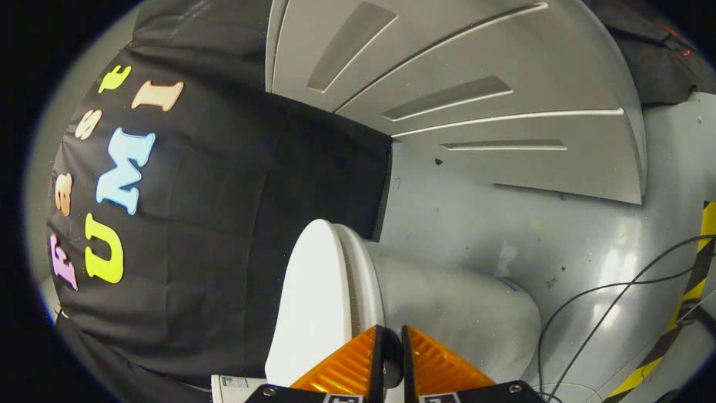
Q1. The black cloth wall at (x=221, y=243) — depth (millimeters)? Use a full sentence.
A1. In this image, the depth of the black cloth wall at (x=221, y=243) is roughly 885 millimeters.

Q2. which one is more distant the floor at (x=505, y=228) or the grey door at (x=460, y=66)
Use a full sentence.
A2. Of the floor at (x=505, y=228) and the grey door at (x=460, y=66), the one farther from the camera is the floor.

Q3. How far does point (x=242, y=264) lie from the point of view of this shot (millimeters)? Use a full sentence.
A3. The range from the camera to point (x=242, y=264) is 911 millimeters.

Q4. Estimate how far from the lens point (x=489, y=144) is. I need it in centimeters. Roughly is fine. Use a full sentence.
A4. Point (x=489, y=144) appears at a camera distance of 31 centimeters.

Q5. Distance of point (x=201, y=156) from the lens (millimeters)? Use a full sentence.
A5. The depth of point (x=201, y=156) is 872 millimeters.

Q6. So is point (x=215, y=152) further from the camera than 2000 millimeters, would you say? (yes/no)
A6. No.

